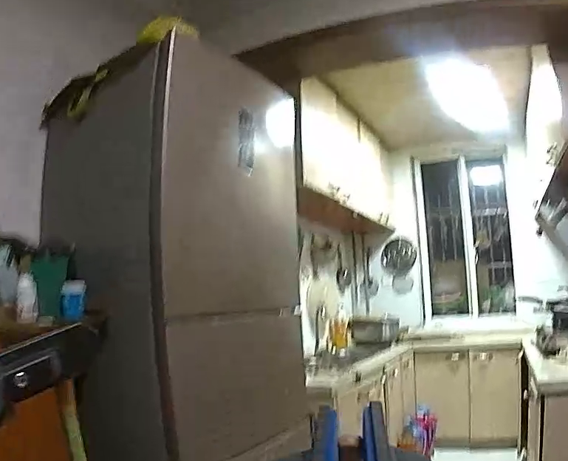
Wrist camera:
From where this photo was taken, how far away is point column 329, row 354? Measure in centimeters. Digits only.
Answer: 266.0
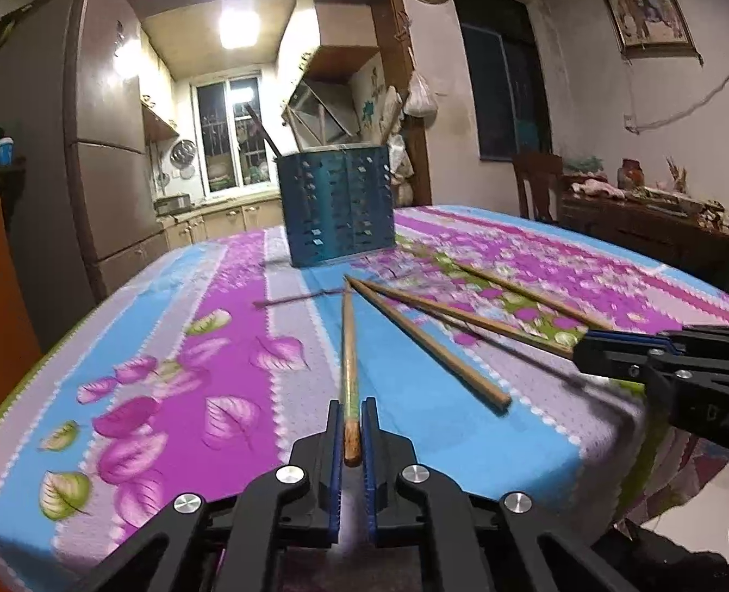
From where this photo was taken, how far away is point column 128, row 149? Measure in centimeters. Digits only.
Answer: 89.9
